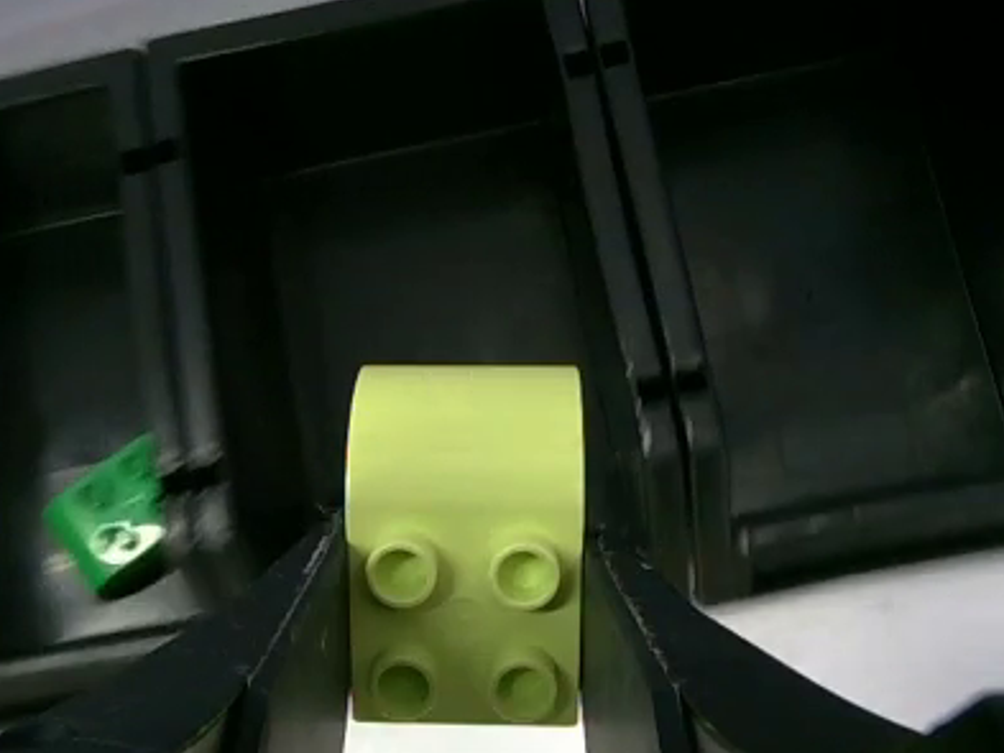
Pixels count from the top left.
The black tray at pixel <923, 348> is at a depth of 31.5cm.
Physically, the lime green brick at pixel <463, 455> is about 4.8cm in length.
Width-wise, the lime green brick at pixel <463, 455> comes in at 3.0cm.
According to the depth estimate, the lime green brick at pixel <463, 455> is 13.2cm from the camera.
